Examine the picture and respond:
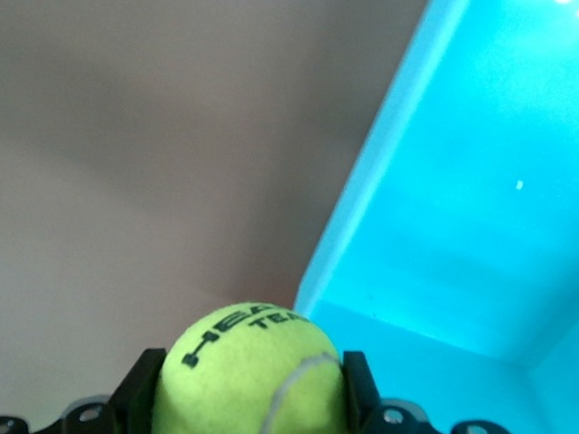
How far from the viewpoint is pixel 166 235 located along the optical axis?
362 millimetres

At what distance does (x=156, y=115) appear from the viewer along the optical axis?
1.033 feet

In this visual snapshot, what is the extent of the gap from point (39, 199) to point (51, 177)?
2.4 centimetres

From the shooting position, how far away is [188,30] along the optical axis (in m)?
0.287

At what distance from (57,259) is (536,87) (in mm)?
391

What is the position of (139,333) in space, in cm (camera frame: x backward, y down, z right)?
(-41.4, 10.8, -13.9)

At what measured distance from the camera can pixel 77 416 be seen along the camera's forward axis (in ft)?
0.372

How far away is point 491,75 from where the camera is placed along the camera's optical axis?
292mm

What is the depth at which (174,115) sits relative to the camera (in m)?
0.314

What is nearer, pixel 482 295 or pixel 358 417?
pixel 358 417

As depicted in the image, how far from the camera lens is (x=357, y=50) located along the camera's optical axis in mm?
288

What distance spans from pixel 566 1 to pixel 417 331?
273 mm

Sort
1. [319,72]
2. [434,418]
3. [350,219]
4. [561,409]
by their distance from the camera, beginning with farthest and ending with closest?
[561,409] → [434,418] → [319,72] → [350,219]

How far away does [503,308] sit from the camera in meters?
0.382

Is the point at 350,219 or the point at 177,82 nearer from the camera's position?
the point at 350,219

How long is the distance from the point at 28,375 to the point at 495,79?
1.626ft

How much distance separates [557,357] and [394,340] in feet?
0.445

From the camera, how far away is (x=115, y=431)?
4.26 inches

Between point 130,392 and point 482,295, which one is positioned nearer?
point 130,392

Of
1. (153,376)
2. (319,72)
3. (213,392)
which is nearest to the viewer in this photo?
(213,392)

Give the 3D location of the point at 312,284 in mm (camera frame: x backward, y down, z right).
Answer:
(-313, 47, 16)

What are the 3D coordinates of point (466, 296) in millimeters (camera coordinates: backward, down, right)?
(-378, 67, 149)

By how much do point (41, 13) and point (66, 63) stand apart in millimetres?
33
